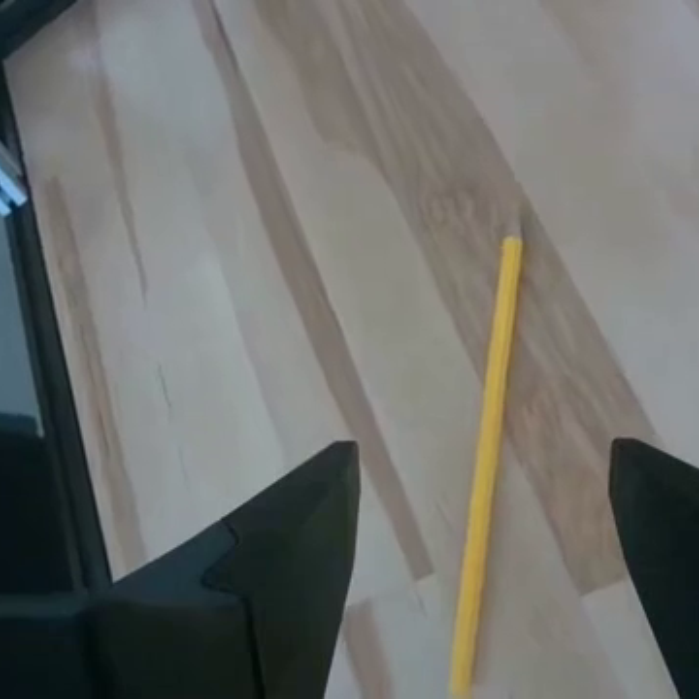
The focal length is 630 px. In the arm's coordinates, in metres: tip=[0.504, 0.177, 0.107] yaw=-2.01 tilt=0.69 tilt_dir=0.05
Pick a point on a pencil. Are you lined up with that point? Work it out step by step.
Pencil: pixel (484, 447)
Going straight down, the gripper lands at: (578, 485)
Offset right in the picture ≈ -0.031 m
Offset up in the picture ≈ 0.013 m
Picture right, in the arm's axes = (cos(yaw), sin(yaw)) = (cos(-2.01), sin(-2.01)) = (-0.425, -0.905)
Picture up, in the arm's axes = (-sin(yaw), cos(yaw)) = (0.905, -0.425)
Move = offset right * picture right + offset up * picture up = -0.031 * (-0.425, -0.905) + 0.013 * (0.905, -0.425) = (0.025, 0.023) m
Goal = tip + move = (0.504, 0.177) + (0.025, 0.023) = (0.529, 0.200) m
Distance to move = sqrt(0.025^2 + 0.023^2) = 0.034 m
Lined up (within 0.02 m)? 0.034 >= 0.02, so no
